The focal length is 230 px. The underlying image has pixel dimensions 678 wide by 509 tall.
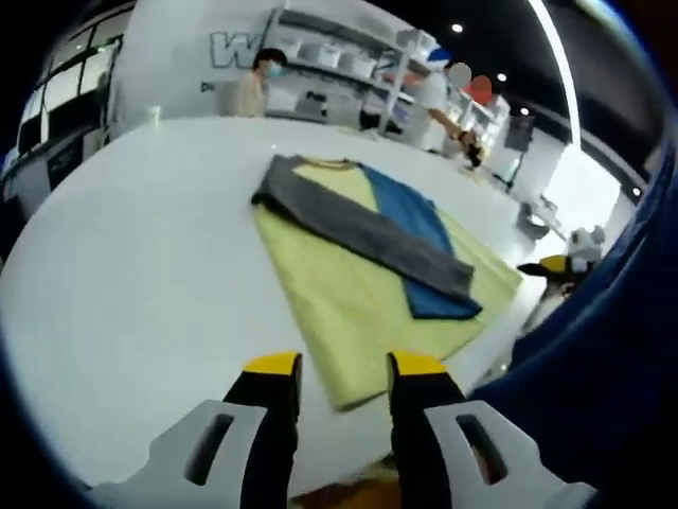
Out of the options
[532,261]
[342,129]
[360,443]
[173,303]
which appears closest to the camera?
[360,443]

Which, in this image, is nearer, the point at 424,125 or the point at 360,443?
the point at 360,443

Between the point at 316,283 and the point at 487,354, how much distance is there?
18.0 centimetres

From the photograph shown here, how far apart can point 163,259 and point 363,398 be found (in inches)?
7.80

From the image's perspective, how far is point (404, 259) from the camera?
0.247 m

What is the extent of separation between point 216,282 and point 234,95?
1455mm

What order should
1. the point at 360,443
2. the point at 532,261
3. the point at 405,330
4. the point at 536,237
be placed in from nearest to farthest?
the point at 360,443
the point at 405,330
the point at 532,261
the point at 536,237

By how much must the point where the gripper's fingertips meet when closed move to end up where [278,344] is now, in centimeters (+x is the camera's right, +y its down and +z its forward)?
(-4.2, 0.9, 1.4)

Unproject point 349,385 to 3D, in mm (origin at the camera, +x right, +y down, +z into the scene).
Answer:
(3, 82, 125)

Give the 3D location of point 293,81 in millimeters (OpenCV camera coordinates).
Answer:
(-609, -2088, 2079)

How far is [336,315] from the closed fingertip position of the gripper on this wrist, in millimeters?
44

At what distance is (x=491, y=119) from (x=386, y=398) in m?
5.056

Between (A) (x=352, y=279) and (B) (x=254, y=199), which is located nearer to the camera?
(A) (x=352, y=279)

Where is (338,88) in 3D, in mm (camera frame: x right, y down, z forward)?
(-79, -2181, 2385)

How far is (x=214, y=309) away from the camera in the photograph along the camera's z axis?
0.141 m

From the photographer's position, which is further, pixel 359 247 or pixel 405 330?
pixel 359 247

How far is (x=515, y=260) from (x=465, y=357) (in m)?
0.348

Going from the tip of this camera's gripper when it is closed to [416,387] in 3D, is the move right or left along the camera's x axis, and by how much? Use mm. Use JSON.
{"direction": "right", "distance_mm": 29}

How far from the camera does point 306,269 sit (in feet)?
0.643

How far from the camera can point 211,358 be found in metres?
0.113

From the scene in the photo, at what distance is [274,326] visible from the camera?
0.486 feet

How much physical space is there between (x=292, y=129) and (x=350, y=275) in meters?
0.766

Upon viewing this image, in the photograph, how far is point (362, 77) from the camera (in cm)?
183.3

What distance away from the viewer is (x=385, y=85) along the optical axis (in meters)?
1.972

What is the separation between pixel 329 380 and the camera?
0.419ft

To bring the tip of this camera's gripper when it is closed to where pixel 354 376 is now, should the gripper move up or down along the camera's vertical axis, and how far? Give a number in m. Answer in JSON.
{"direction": "down", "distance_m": 0.028}

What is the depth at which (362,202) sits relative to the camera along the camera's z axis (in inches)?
13.63
